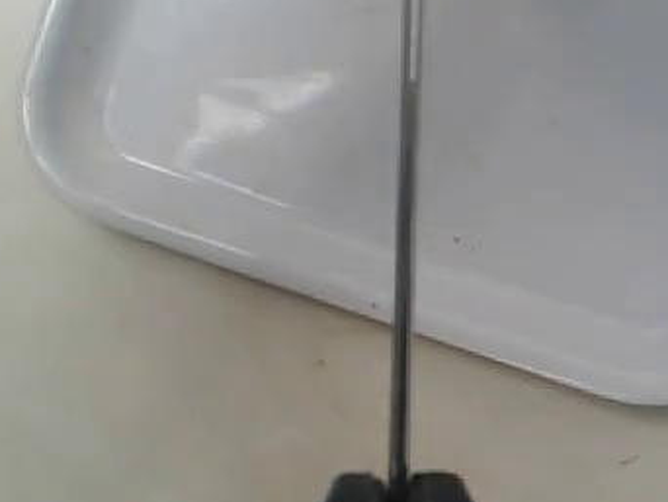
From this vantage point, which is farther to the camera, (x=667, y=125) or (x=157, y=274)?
(x=157, y=274)

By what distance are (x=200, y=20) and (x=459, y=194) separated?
0.264 feet

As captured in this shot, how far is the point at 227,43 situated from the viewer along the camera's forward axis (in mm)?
248

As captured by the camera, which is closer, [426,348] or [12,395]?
[426,348]

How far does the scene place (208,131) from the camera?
0.25 metres

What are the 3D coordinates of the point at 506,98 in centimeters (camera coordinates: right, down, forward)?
(4.1, -3.6, 22.9)

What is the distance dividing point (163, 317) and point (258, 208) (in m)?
0.04

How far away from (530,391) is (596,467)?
0.075 feet

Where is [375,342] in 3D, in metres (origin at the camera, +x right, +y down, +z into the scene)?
(0.010, 0.022, 0.231)

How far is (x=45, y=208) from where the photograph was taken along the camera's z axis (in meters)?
0.25

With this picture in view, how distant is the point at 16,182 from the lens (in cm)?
25.7

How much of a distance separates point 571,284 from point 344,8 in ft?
0.29

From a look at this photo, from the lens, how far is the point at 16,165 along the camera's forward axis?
0.846 feet

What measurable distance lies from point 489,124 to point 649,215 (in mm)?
43

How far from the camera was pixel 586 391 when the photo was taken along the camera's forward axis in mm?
213

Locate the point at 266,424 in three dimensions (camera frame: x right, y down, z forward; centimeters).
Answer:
(-1.6, 4.2, 23.4)

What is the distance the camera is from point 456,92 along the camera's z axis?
23.2 cm

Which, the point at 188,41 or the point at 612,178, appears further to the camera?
the point at 188,41

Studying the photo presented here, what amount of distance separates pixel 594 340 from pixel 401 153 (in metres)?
0.06

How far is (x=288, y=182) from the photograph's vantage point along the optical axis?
239 mm

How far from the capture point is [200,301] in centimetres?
24.2
